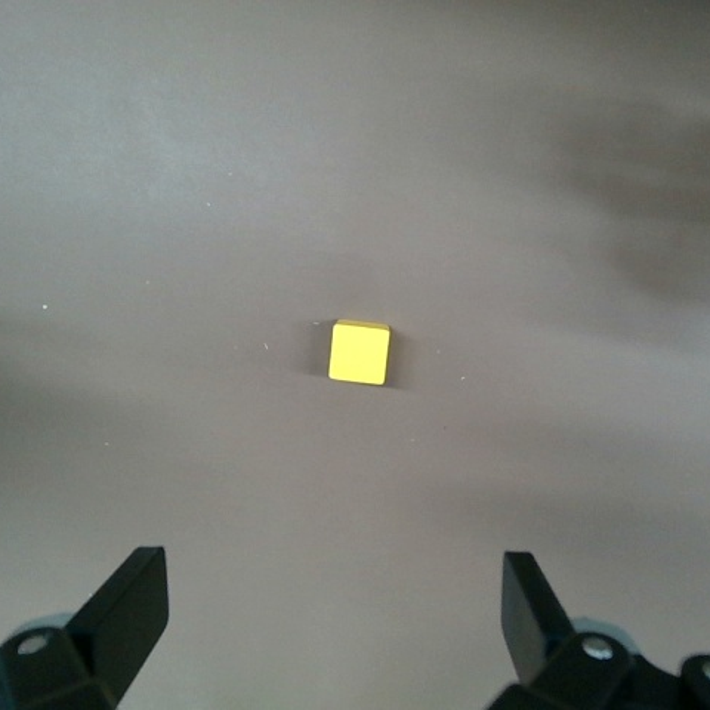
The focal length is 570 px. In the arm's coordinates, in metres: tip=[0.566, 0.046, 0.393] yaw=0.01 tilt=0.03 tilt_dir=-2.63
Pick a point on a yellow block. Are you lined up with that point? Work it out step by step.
Yellow block: pixel (360, 343)
Spot straight below the gripper: (373, 374)
Gap right in the picture ≈ -0.012 m
Gap up in the picture ≈ 0.027 m
Picture right, in the arm's axes = (cos(yaw), sin(yaw)) = (cos(0.01), sin(0.01)) = (1.000, 0.010)
Picture up, in the arm's axes = (-sin(yaw), cos(yaw)) = (-0.010, 1.000)
Move = gap right × picture right + gap up × picture up = -0.012 × (1.000, 0.010) + 0.027 × (-0.010, 1.000) = (-0.012, 0.027) m
New position = tip + move = (0.566, 0.046) + (-0.012, 0.027) = (0.554, 0.073) m
Distance to move = √((-0.012)² + 0.027²) = 0.030 m
Lined up (within 0.02 m)? 0.030 ≥ 0.02, so no
